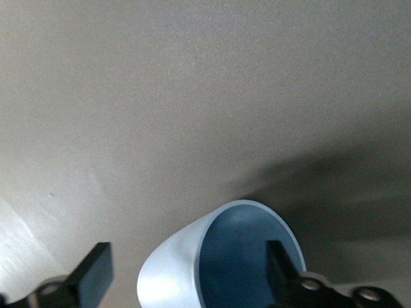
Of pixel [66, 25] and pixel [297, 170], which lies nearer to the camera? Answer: Pixel [297, 170]
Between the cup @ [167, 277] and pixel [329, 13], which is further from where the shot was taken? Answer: The cup @ [167, 277]
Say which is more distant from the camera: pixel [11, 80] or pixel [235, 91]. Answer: Pixel [11, 80]
